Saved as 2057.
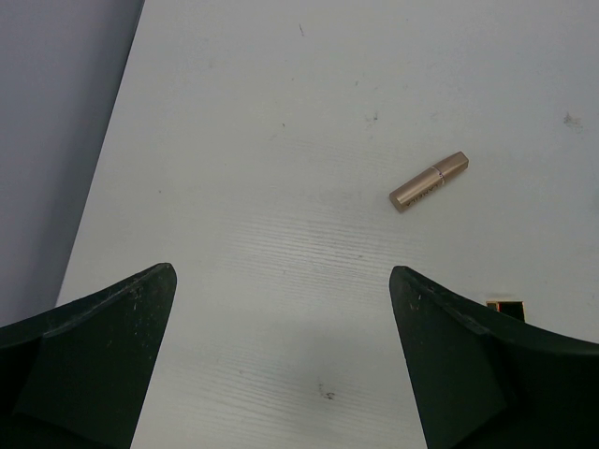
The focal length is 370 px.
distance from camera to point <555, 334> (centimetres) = 7.9
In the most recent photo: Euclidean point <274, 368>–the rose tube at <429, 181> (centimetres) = 22.6
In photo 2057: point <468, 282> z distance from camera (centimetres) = 33.8
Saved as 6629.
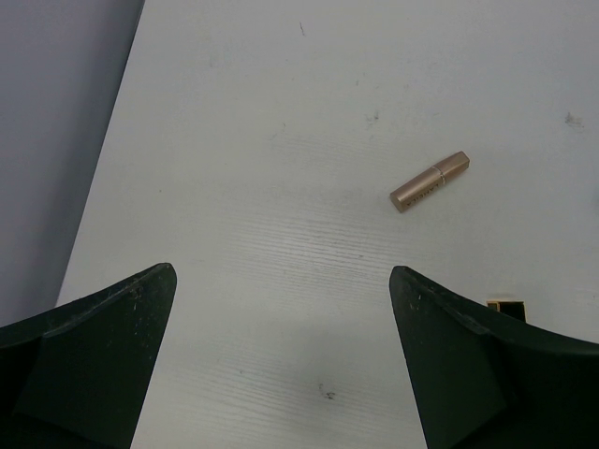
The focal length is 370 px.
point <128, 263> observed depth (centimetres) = 37.2
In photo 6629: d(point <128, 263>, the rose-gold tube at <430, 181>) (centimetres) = 30.8
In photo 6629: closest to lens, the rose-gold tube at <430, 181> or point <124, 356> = point <124, 356>
